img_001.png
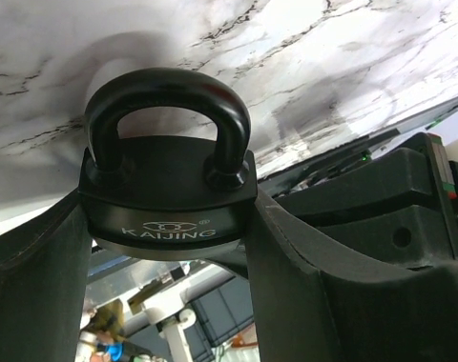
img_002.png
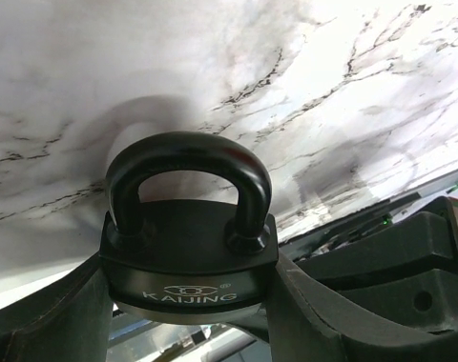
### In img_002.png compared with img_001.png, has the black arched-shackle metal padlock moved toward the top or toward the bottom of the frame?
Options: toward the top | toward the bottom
toward the bottom

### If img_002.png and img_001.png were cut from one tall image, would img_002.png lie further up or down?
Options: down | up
up

